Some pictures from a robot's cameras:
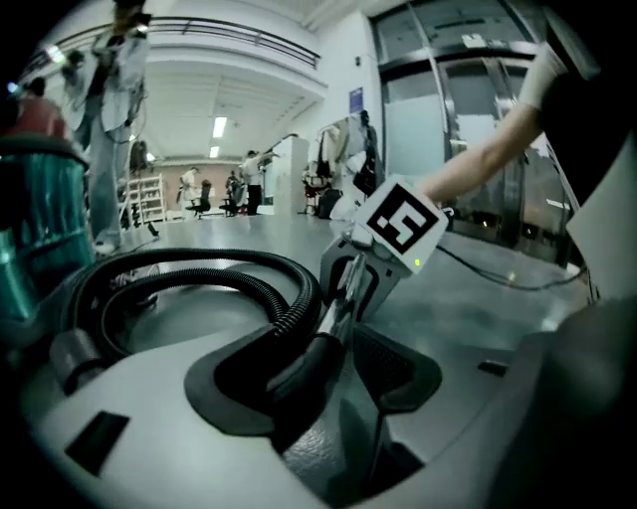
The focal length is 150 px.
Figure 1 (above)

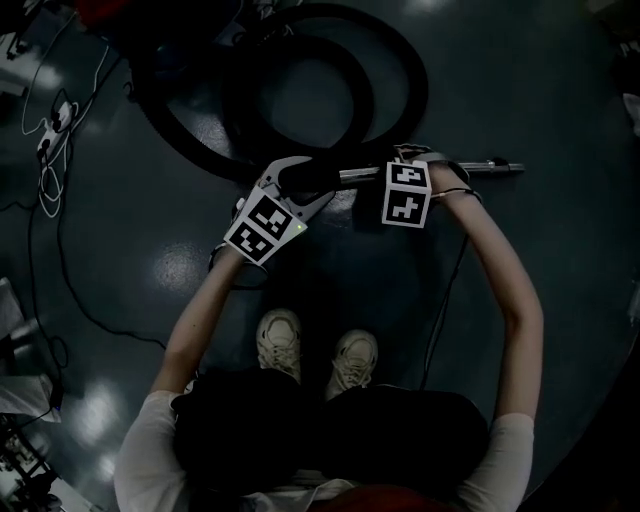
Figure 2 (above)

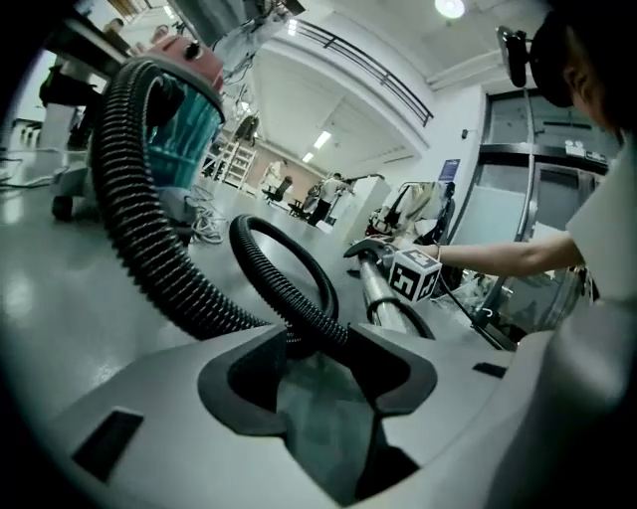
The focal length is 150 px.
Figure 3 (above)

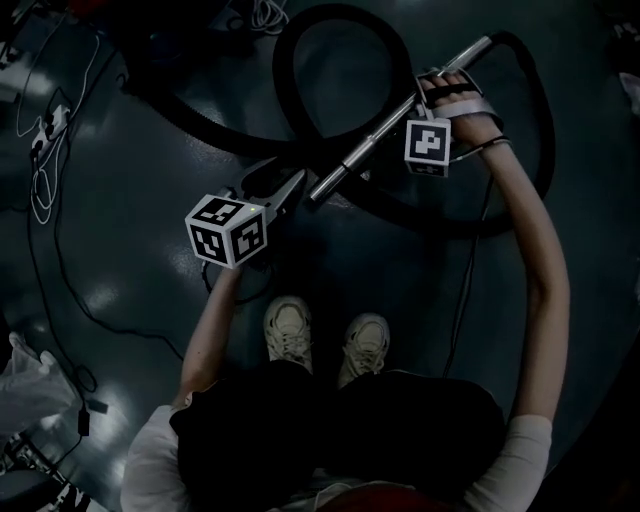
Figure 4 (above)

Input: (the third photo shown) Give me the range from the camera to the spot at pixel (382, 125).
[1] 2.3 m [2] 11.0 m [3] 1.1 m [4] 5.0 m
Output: 1
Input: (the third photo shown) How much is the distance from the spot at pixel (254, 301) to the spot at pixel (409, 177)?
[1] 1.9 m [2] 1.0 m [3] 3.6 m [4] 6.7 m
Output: 3
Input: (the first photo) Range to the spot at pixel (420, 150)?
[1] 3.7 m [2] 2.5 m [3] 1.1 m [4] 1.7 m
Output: 4
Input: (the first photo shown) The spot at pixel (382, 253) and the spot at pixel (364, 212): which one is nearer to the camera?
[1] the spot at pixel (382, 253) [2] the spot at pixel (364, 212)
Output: 2
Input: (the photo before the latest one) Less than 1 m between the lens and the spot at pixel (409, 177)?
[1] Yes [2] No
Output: 2
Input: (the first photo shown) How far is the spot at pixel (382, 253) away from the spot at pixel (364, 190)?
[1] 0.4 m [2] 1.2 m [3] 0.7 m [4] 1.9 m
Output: 4
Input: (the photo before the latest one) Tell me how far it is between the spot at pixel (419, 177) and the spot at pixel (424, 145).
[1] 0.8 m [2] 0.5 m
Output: 1
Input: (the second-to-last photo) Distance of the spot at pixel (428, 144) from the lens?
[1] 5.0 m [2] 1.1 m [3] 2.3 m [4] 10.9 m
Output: 3
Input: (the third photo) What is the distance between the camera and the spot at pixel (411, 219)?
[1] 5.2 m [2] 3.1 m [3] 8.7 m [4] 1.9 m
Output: 4
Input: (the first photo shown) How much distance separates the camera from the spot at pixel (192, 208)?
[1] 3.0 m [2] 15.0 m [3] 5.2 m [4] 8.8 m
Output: 1
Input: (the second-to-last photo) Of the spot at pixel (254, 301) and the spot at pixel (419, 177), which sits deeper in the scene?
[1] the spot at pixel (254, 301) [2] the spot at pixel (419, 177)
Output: 2
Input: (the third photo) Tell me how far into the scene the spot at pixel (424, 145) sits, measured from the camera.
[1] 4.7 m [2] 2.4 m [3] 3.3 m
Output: 2
